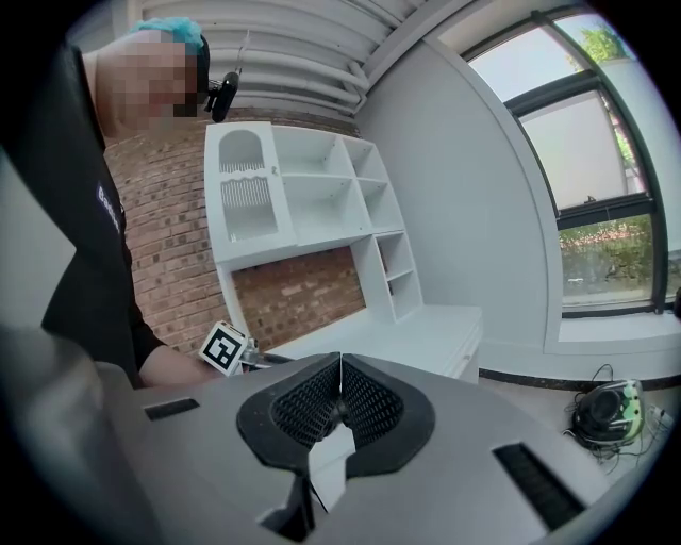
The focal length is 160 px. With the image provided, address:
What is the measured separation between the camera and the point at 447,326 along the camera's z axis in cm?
63.6

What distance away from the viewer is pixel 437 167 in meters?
0.883

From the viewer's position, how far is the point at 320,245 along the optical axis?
0.719 m

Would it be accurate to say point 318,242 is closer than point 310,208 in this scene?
Yes

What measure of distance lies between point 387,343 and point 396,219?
27.81 inches

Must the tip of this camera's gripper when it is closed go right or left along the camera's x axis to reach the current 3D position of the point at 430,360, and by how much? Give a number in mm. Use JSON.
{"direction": "right", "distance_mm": 300}

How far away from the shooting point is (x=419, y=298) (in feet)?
3.105

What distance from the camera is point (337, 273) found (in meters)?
1.012

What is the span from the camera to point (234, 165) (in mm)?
491

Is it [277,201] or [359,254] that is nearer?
[277,201]

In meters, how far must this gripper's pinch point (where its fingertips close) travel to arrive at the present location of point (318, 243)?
0.586

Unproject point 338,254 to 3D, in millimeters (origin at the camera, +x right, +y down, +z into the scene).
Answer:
(-31, -113, 1029)

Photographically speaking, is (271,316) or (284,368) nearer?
(284,368)

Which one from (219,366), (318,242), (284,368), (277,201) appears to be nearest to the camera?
(284,368)

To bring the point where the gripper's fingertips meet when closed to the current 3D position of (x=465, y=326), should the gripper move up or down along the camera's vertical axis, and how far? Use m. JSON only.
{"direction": "down", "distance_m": 0.180}

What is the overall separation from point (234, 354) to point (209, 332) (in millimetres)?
622

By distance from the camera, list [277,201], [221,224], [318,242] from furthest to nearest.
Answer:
[318,242], [277,201], [221,224]

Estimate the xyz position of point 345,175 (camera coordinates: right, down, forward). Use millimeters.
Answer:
(9, -531, 800)

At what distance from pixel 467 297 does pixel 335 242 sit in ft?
3.177

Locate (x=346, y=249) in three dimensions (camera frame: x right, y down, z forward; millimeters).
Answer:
(18, -153, 1062)

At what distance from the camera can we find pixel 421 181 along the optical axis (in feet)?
3.310

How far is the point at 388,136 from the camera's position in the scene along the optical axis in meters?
1.081

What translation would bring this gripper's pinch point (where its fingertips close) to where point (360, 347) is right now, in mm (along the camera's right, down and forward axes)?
(80, 279, 566)

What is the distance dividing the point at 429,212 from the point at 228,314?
4.521 ft

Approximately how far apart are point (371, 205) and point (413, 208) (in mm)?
364

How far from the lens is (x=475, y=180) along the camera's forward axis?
0.726 metres

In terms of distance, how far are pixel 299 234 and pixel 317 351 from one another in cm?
58.7
